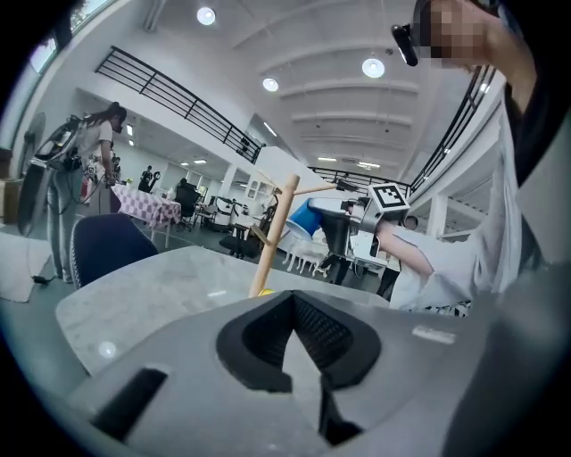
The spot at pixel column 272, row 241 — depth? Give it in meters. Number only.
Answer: 0.22
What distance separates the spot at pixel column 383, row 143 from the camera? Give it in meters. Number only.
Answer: 5.35
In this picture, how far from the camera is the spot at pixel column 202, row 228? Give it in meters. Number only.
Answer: 3.72
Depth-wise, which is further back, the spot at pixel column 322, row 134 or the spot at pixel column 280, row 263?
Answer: spot at pixel column 322, row 134
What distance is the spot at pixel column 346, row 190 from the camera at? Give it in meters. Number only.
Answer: 5.44
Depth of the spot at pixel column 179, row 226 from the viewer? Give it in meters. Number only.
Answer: 2.93
